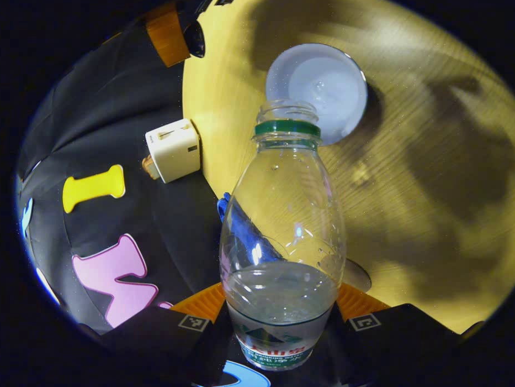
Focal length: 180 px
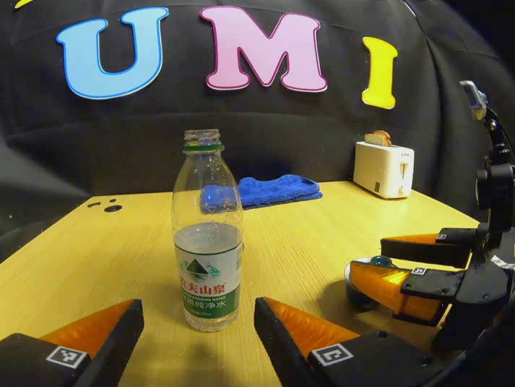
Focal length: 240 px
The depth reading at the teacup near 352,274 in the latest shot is 0.226 meters.
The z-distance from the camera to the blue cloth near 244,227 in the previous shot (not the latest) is 0.087 meters.
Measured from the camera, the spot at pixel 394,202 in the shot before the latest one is 0.138 meters away.
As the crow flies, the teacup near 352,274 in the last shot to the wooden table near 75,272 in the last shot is 0.395 meters.
